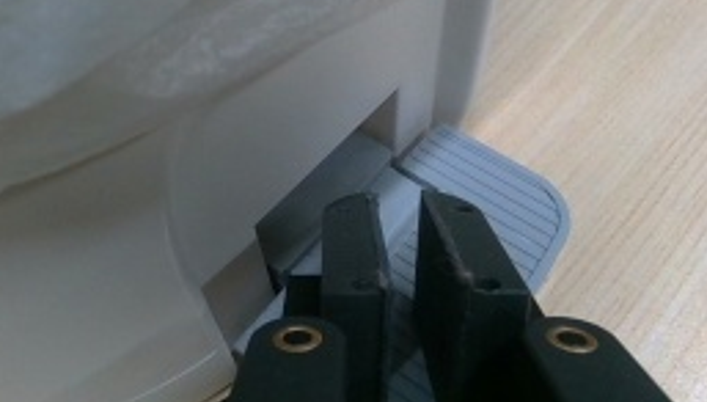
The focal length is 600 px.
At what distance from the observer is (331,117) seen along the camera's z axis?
3.88 inches

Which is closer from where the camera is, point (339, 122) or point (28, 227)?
point (28, 227)

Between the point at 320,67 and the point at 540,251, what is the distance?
56 mm

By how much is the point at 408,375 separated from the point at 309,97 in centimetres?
4.8

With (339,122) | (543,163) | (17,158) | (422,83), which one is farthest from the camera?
(543,163)

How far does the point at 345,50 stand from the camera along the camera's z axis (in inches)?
3.54

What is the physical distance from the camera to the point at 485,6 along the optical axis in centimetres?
11.5

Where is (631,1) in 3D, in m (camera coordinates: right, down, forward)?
(0.084, -0.060, 0.182)

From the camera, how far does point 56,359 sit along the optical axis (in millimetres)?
76

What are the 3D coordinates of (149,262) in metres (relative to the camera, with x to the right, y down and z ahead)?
(-0.024, 0.007, 0.069)

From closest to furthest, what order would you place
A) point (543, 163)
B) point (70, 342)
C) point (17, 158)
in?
point (17, 158)
point (70, 342)
point (543, 163)

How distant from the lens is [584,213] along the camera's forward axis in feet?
0.447

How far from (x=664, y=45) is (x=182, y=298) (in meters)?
0.153

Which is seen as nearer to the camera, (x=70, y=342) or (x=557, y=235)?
(x=70, y=342)

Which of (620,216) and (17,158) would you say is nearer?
(17,158)

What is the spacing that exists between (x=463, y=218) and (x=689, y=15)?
5.13 inches

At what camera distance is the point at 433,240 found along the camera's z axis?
0.091 metres

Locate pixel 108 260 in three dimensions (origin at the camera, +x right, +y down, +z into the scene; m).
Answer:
(-0.027, 0.007, 0.065)

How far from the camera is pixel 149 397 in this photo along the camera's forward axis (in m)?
0.090

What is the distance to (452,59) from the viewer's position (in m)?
0.125

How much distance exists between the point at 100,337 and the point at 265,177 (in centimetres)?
3.2

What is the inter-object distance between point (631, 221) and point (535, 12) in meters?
0.078

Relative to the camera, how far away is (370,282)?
0.247 ft
